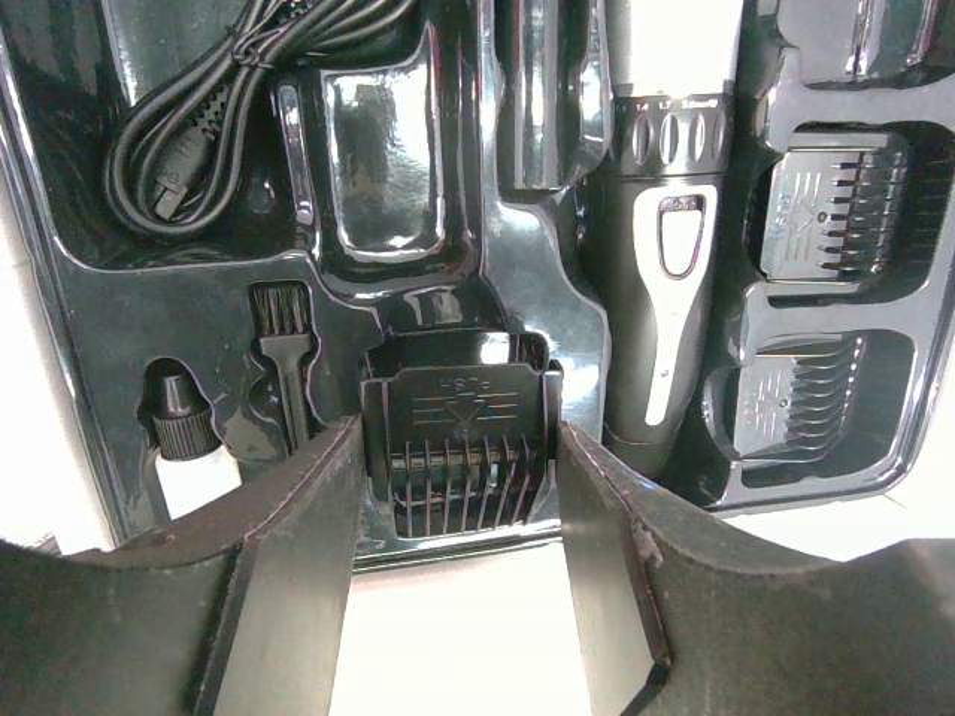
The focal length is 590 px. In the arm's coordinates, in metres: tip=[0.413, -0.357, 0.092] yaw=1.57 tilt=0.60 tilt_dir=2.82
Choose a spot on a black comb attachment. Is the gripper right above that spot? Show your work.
Black comb attachment: at (460, 433)
Spot straight below the gripper: (460, 434)
Error right in the image ≈ -0.001 m
Error up in the image ≈ 0.003 m
Image right, in the arm's axes = (cos(yaw), sin(yaw)) = (cos(1.57), sin(1.57)) = (0.001, 1.000)
Image up, in the arm's axes = (-sin(yaw), cos(yaw)) = (-1.000, 0.001)
Move = error right × image right + error up × image up = -0.001 × (0.001, 1.000) + 0.003 × (-1.000, 0.001) = (-0.003, -0.001) m
Target = tip + move = (0.413, -0.357) + (-0.003, -0.001) = (0.410, -0.358) m
Distance to move = √((-0.003)² + (-0.001)²) = 0.003 m
Lined up (within 0.02 m)? 0.003 < 0.02, so yes
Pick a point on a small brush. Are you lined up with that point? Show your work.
Small brush: at (279, 351)
Spot straight below the gripper: (460, 434)
Error right in the image ≈ -0.044 m
Error up in the image ≈ 0.019 m
Image right, in the arm's axes = (cos(yaw), sin(yaw)) = (cos(1.57), sin(1.57)) = (0.001, 1.000)
Image up, in the arm's axes = (-sin(yaw), cos(yaw)) = (-1.000, 0.001)
Move = error right × image right + error up × image up = -0.044 × (0.001, 1.000) + 0.019 × (-1.000, 0.001) = (-0.019, -0.044) m
Target = tip + move = (0.413, -0.357) + (-0.019, -0.044) = (0.394, -0.401) m
Distance to move = √((-0.019)² + (-0.044)²) = 0.048 m
Lined up (within 0.02 m)? 0.048 ≥ 0.02, so no
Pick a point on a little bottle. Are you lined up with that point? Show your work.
Little bottle: at (188, 433)
Spot straight below the gripper: (460, 434)
Error right in the image ≈ -0.070 m
Error up in the image ≈ -0.003 m
Image right, in the arm's axes = (cos(yaw), sin(yaw)) = (cos(1.57), sin(1.57)) = (0.001, 1.000)
Image up, in the arm's axes = (-sin(yaw), cos(yaw)) = (-1.000, 0.001)
Move = error right × image right + error up × image up = -0.070 × (0.001, 1.000) + (-0.003) × (-1.000, 0.001) = (0.003, -0.070) m
Target = tip + move = (0.413, -0.357) + (0.003, -0.070) = (0.416, -0.427) m
Distance to move = √(0.003² + (-0.070)²) = 0.070 m
Lined up (within 0.02 m)? 0.070 ≥ 0.02, so no
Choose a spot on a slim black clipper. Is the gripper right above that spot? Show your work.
Slim black clipper: at (664, 285)
Spot straight below the gripper: (460, 434)
Error right in the image ≈ 0.062 m
Error up in the image ≈ 0.033 m
Image right, in the arm's axes = (cos(yaw), sin(yaw)) = (cos(1.57), sin(1.57)) = (0.001, 1.000)
Image up, in the arm's axes = (-sin(yaw), cos(yaw)) = (-1.000, 0.001)
Move = error right × image right + error up × image up = 0.062 × (0.001, 1.000) + 0.033 × (-1.000, 0.001) = (-0.033, 0.062) m
Target = tip + move = (0.413, -0.357) + (-0.033, 0.062) = (0.380, -0.295) m
Distance to move = √((-0.033)² + 0.062²) = 0.070 m
Lined up (within 0.02 m)? 0.070 ≥ 0.02, so no
